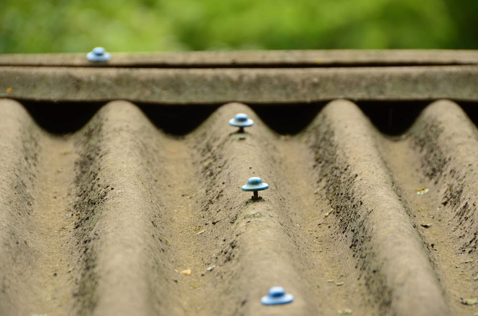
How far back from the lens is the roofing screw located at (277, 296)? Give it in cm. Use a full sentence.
The picture puts the roofing screw located at (277, 296) at a depth of 61.0 cm.

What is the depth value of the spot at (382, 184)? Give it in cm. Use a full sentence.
The z-distance from the camera to the spot at (382, 184) is 77.3 cm.

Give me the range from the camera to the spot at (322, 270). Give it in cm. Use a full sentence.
The z-distance from the camera to the spot at (322, 270) is 72.6 cm.

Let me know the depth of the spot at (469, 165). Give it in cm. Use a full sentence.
The camera sees the spot at (469, 165) at a depth of 81.9 cm.

